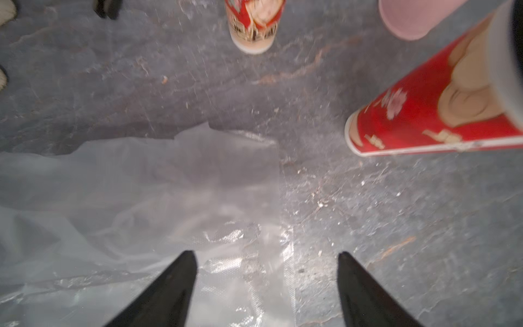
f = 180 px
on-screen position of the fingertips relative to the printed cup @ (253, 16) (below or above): Below.
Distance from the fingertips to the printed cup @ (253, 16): 8 inches.
